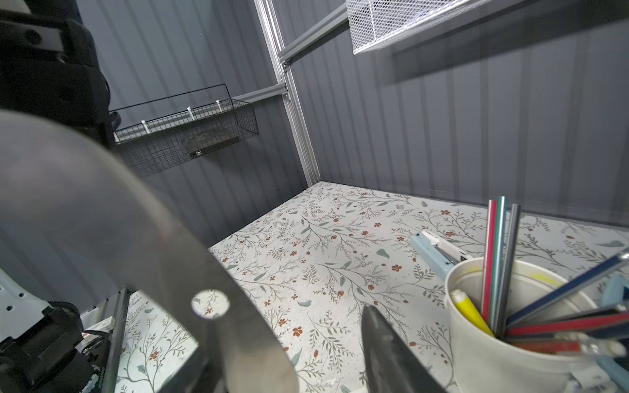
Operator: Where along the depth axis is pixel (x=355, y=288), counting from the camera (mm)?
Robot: From the lens, pixel (x=355, y=288) is about 388 mm away.
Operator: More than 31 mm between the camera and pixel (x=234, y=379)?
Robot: yes
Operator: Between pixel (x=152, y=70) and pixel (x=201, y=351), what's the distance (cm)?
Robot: The straight-line distance between pixel (x=152, y=70) and pixel (x=201, y=351) is 77.8 cm.
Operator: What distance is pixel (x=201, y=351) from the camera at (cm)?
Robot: Pixel (x=201, y=351) appears at a camera distance of 6.7 cm.
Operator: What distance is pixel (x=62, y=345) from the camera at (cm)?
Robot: Looking through the camera, pixel (x=62, y=345) is about 33.6 cm away.
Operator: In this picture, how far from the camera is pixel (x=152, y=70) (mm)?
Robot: From the lens, pixel (x=152, y=70) is about 627 mm away.
